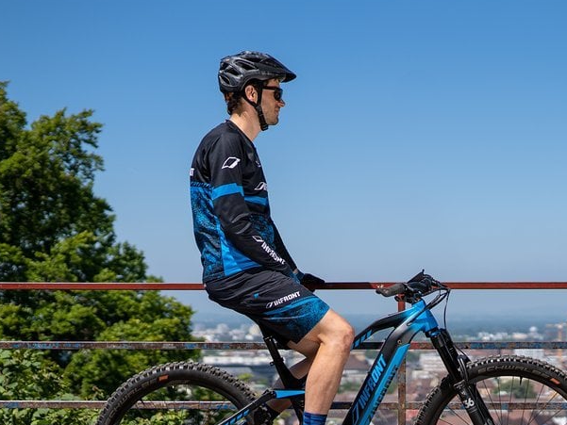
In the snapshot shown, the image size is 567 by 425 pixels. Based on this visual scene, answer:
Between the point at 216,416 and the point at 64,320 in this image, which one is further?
the point at 64,320

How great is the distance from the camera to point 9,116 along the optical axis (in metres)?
35.5

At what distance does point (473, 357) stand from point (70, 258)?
96.2 feet

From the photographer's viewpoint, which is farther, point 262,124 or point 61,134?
point 61,134

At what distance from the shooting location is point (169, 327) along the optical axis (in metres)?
30.7

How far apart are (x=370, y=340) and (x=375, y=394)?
0.37 m

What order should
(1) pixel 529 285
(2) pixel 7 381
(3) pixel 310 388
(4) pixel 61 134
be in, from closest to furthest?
(3) pixel 310 388 < (1) pixel 529 285 < (2) pixel 7 381 < (4) pixel 61 134

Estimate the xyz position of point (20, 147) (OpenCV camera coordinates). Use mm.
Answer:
(-9661, -2360, 34474)

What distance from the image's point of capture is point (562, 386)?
13.5 feet

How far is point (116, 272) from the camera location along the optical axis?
1306 inches

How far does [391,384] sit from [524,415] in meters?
0.67

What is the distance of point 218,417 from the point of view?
4.89 meters

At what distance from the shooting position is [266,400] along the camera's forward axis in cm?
424

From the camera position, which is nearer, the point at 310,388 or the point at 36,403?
the point at 310,388

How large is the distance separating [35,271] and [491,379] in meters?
29.0

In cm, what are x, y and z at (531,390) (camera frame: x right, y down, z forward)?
(120, 86, 421)

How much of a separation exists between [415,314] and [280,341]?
0.66 meters

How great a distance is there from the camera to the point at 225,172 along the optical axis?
4.01 metres

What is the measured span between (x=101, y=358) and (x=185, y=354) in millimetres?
5790

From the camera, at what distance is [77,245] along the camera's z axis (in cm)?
3252

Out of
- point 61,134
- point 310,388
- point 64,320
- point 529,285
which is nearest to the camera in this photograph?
point 310,388

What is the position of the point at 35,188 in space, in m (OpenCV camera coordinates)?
(-9.21, -0.84, 34.68)

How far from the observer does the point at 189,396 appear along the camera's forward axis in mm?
5212
